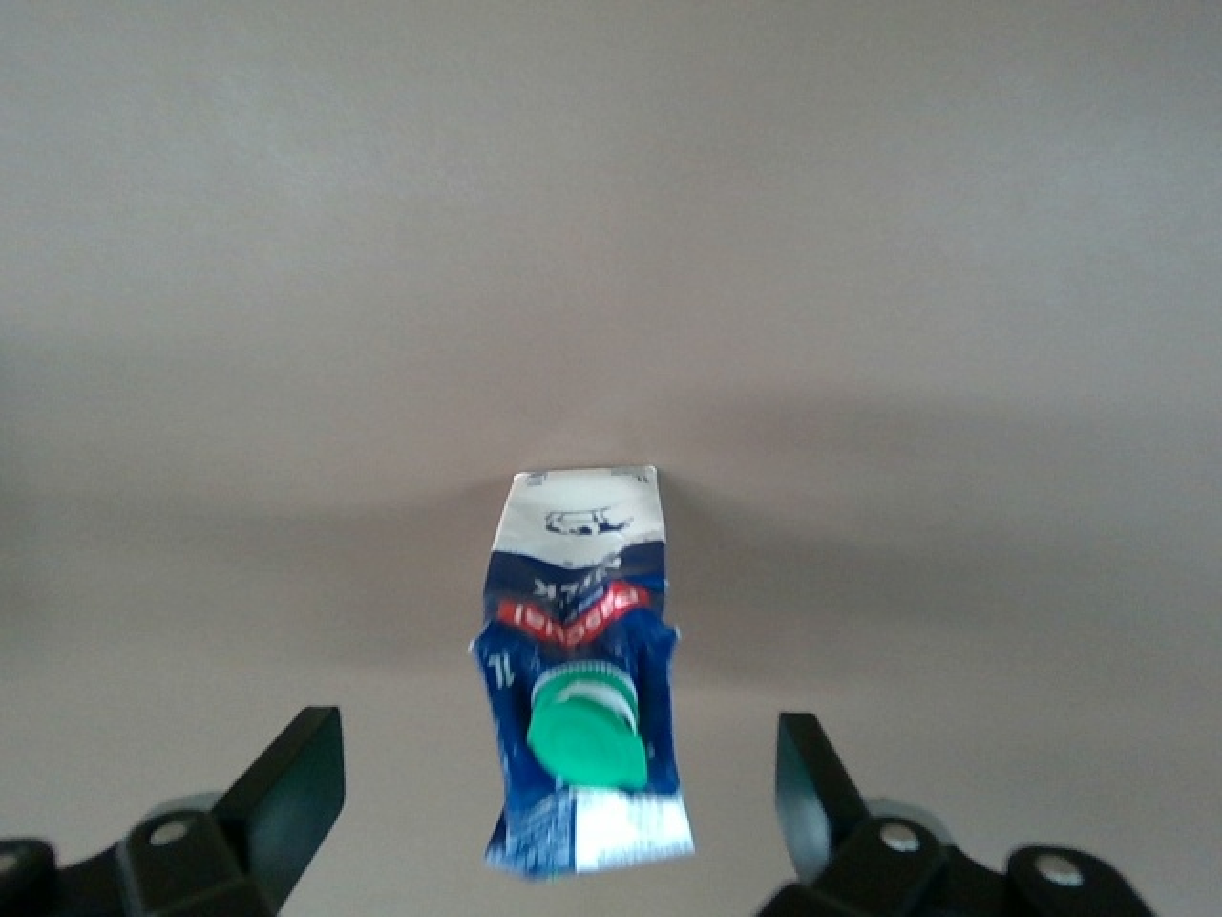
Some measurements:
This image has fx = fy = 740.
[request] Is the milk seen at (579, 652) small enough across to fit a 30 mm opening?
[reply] No
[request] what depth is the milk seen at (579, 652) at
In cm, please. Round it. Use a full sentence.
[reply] The range from the camera to the milk seen at (579, 652) is 23 cm.
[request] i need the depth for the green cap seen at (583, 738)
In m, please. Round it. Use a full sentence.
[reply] Looking through the camera, the green cap seen at (583, 738) is about 0.21 m away.
